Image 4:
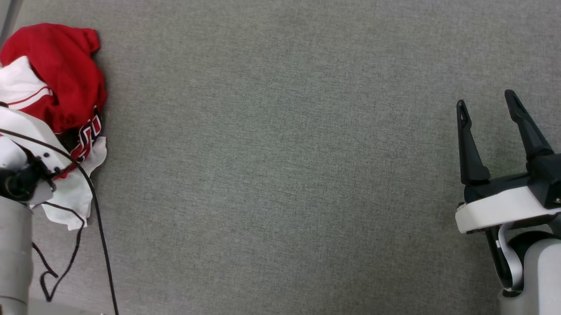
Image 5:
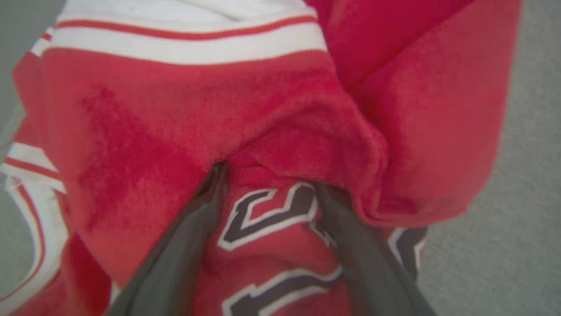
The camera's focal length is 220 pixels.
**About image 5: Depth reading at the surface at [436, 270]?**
Maybe 4.0 inches.

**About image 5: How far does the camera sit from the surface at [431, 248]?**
About 4.0 inches.

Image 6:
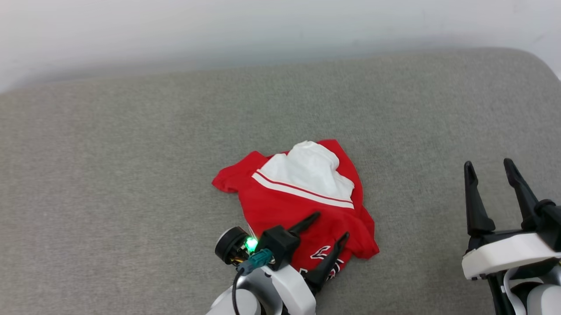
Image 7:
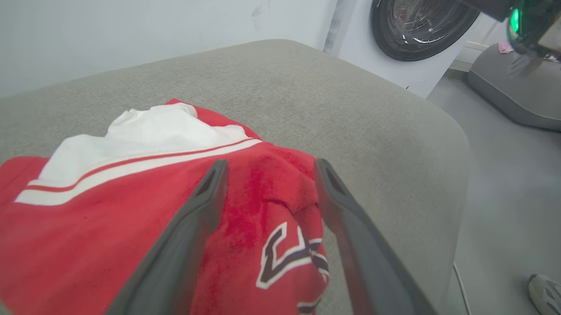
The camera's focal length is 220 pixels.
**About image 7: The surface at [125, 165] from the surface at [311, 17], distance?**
I get 35.4 inches.

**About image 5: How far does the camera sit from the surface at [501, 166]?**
Looks like 4.0 inches.

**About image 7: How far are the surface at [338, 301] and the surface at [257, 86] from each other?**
Best guess: 11.5 inches.

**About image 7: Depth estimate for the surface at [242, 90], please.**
Somewhere near 12.5 inches.

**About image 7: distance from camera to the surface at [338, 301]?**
That's 6.3 inches.

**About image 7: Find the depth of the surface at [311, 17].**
About 32.0 inches from the camera.

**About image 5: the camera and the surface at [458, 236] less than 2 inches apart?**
no

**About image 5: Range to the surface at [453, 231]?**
Roughly 4.0 inches.

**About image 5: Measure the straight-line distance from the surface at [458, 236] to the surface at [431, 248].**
Around 0.6 inches, point to point.

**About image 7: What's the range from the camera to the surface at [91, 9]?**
I'd say 14.4 inches.

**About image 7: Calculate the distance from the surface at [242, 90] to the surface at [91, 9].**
Approximately 13.4 inches.

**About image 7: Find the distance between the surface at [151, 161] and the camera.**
5.3 inches from the camera.

